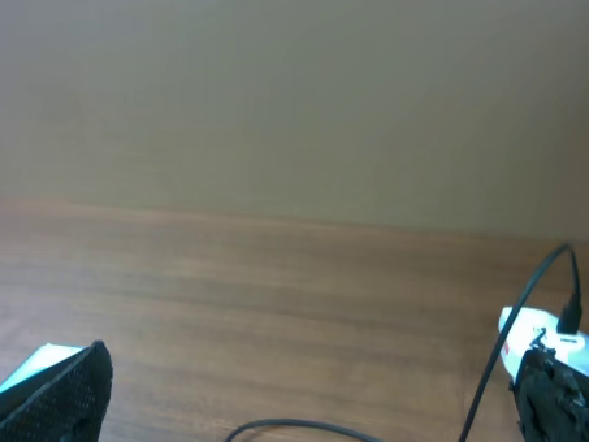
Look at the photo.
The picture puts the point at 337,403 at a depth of 357 mm.
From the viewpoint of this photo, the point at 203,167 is 671 mm away.
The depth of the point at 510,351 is 348 mm.
